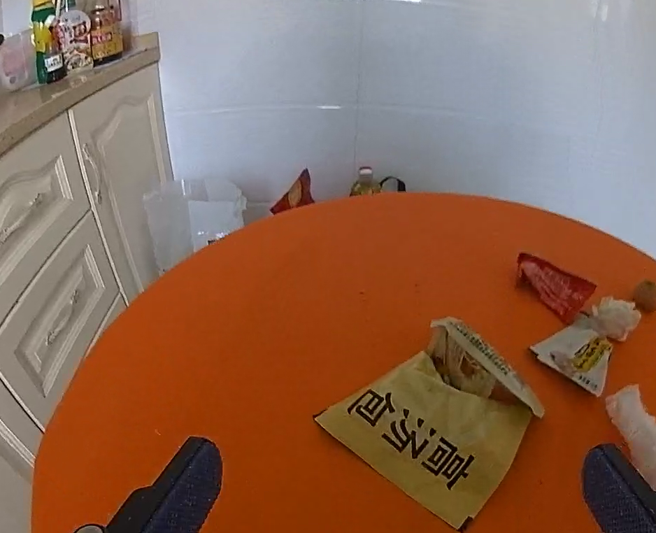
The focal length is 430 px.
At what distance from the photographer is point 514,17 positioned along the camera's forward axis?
918mm

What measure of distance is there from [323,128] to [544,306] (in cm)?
101.2

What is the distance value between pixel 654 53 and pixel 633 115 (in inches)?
8.20

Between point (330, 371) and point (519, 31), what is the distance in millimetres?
1027

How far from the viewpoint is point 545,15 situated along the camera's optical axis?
89.0cm

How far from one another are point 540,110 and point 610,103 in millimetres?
210

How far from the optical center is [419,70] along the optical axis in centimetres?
109.0

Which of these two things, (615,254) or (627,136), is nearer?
(615,254)

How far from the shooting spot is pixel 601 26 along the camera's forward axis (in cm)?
85.2

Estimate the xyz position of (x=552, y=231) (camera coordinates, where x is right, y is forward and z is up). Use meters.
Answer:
(0.280, 0.497, 0.048)

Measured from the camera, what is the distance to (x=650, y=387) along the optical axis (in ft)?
1.018

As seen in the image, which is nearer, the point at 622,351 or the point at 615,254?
the point at 622,351

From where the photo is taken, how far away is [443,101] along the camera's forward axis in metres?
1.128

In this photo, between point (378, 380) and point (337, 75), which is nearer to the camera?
point (378, 380)

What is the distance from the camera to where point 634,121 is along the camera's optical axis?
3.215ft

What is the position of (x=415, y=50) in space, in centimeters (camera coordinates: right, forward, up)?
(21.6, 105.6, 58.6)

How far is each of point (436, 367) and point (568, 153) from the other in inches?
41.50

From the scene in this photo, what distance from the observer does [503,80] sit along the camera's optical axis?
1.041 metres

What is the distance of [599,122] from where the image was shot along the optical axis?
1022 millimetres

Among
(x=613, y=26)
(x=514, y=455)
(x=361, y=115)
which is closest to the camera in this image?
(x=514, y=455)

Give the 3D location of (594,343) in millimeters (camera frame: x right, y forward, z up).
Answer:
(251, 353, -71)

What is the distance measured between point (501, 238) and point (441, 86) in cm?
77.4

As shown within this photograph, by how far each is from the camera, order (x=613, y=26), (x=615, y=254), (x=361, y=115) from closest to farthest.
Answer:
(x=615, y=254) → (x=613, y=26) → (x=361, y=115)
